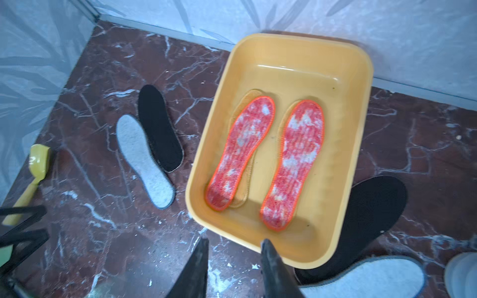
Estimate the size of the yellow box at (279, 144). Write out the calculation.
Actual size ~ 35.1 cm
Endpoints: (253, 249), (306, 37)
Size in pixels = sqrt((306 - 253)**2 + (249 - 37)**2) = 219 px
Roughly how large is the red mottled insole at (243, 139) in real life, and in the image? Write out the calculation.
Actual size ~ 24.0 cm
Endpoints: (209, 206), (266, 96)
Size in pixels = sqrt((266 - 209)**2 + (206 - 96)**2) = 124 px
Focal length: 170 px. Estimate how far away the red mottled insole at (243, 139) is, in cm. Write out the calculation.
Distance from the camera = focal length * actual size / size in pixels = 170 * 24.0 / 124 = 32.9 cm
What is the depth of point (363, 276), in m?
0.271
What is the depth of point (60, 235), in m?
0.420
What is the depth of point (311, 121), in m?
0.322
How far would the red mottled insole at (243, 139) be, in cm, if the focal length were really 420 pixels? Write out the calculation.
Distance from the camera = focal length * actual size / size in pixels = 420 * 24.0 / 124 = 81.3 cm
